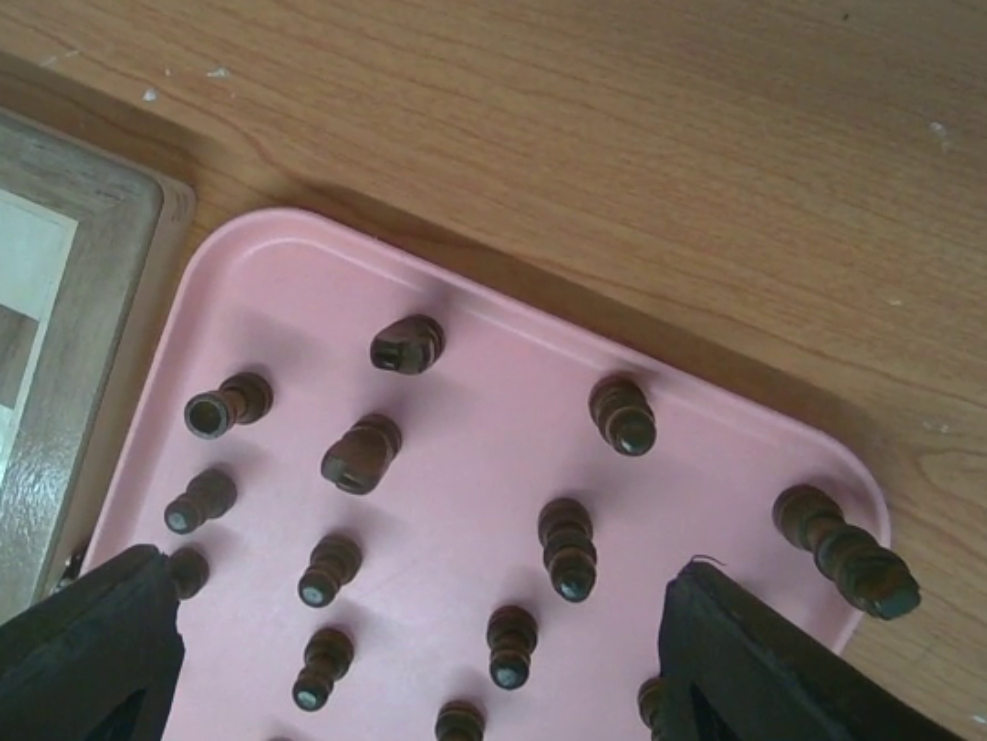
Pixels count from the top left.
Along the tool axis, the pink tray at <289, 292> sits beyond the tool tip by 13.9cm.
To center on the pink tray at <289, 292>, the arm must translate left.
